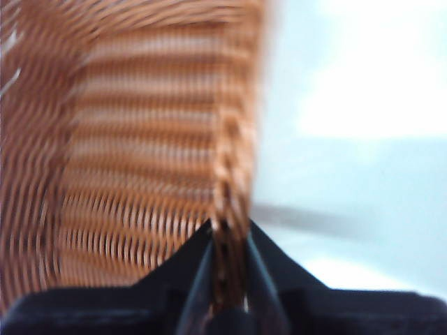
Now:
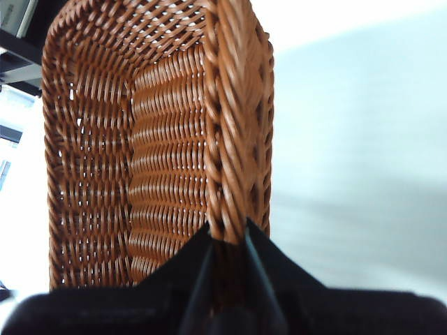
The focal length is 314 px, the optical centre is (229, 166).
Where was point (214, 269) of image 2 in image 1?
on the gripper
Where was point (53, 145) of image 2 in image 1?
out of view
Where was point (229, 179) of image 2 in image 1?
moved
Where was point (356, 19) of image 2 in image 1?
out of view
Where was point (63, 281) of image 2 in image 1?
out of view
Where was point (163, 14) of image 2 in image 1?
out of view
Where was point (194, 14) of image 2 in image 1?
out of view
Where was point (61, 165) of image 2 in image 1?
out of view
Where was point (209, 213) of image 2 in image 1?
moved
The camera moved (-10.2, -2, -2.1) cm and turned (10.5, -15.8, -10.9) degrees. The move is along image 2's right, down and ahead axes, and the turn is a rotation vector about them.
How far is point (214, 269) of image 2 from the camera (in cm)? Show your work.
In image 1: it moves with the camera, so can't triangulate
Depth ≈ 11.0 cm
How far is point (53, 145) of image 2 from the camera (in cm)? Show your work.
In image 1: out of view, so can't triangulate
Depth ≈ 22.8 cm
